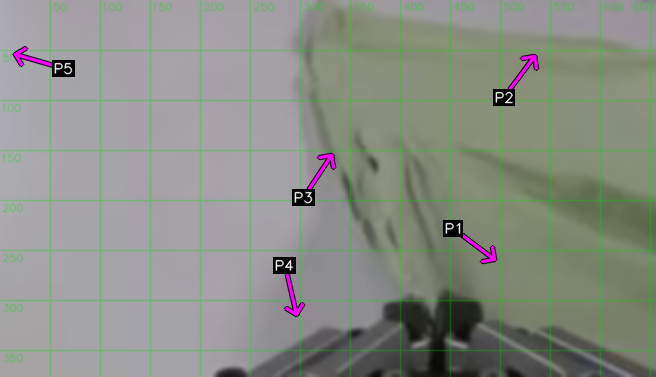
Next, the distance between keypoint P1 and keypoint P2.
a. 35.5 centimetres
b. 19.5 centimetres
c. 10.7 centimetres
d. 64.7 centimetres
b
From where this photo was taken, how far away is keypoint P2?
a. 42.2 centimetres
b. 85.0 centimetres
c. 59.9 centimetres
a
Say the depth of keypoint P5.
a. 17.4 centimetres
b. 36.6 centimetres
b
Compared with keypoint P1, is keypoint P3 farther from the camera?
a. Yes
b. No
a
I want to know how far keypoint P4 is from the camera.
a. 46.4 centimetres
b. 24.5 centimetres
b
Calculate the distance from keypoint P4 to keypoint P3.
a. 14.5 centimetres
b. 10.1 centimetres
b
